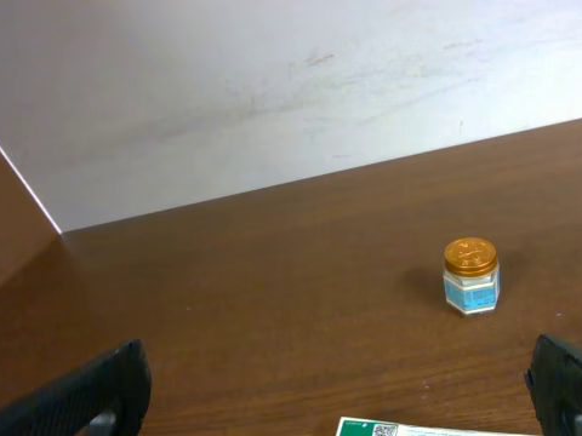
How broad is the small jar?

0.041m

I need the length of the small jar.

0.061m

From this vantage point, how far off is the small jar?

0.300m

